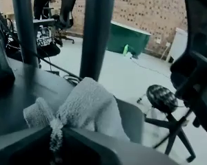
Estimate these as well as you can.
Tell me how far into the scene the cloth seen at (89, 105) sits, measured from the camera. 0.107m
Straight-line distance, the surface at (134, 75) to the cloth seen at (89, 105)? 1.672m
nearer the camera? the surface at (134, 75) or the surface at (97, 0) The surface at (97, 0)
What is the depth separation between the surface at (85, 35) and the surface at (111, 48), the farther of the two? 2.115m
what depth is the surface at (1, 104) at 0.134m
